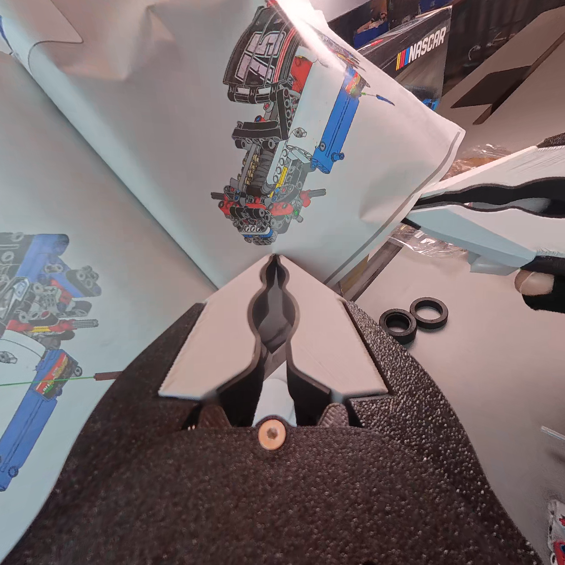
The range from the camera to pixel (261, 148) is 13.7 centimetres.
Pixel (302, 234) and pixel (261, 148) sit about 5.5 centimetres from each other.
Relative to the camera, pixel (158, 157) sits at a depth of 11.2 centimetres.
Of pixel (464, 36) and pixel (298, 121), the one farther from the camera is pixel (464, 36).
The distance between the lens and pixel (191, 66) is 11.9 centimetres.
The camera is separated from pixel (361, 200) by 14.0 centimetres.
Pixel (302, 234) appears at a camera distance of 14.7 centimetres.
